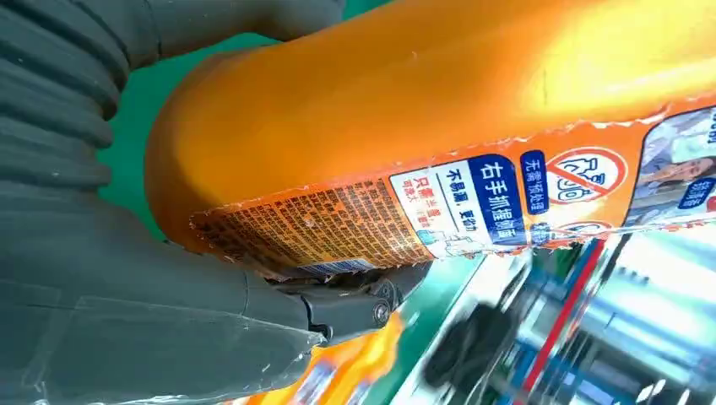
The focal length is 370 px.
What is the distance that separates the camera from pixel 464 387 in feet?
2.918

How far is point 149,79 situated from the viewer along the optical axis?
0.229m

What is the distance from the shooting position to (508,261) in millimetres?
1117

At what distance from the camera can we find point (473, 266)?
870mm

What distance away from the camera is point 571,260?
9.112 ft

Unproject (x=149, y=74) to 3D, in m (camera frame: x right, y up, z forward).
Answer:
(-0.131, 0.082, 0.228)

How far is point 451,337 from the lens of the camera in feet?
2.915

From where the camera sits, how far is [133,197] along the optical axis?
24.4 cm

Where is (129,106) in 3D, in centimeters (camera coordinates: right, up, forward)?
(-14.3, 6.1, 22.6)

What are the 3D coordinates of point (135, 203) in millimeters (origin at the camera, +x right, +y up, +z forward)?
(-151, 1, 246)

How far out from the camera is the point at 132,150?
23.5cm

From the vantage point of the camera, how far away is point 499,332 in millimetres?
958
